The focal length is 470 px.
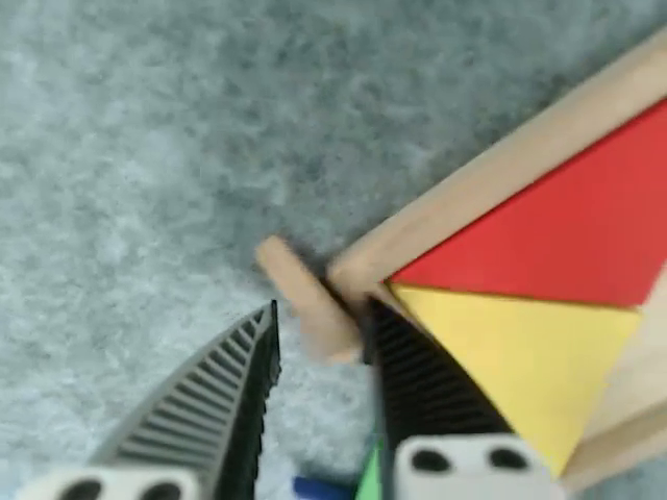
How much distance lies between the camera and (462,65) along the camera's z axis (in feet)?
0.332

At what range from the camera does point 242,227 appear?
12.0 centimetres

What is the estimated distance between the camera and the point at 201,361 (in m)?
0.100

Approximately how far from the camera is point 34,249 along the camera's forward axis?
0.122 m

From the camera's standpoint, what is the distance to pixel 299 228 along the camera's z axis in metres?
0.120

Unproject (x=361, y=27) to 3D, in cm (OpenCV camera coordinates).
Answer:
(0.8, -4.4, 9.6)

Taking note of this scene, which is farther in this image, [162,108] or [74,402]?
[74,402]

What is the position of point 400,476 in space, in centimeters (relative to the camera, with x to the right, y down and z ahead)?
(1.1, 3.4, 6.9)

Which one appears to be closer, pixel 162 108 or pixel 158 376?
pixel 162 108

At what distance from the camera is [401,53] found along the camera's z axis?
0.099m

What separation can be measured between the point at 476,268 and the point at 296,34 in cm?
6.8

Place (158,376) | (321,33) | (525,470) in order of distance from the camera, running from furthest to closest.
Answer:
1. (158,376)
2. (321,33)
3. (525,470)

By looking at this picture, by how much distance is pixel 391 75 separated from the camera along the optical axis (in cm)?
10.1

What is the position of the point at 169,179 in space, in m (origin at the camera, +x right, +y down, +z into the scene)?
(-0.036, -0.015, 0.112)

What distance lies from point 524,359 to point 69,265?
0.410 ft

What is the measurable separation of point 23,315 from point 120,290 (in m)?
0.029

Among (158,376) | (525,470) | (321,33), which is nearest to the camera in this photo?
(525,470)

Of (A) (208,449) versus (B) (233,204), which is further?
(B) (233,204)

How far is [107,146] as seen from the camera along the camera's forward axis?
0.350 feet

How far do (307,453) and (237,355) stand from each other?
75mm

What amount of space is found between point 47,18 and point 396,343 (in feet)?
0.318

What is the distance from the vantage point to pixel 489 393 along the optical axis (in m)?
0.137

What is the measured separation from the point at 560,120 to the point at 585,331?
6.0 centimetres
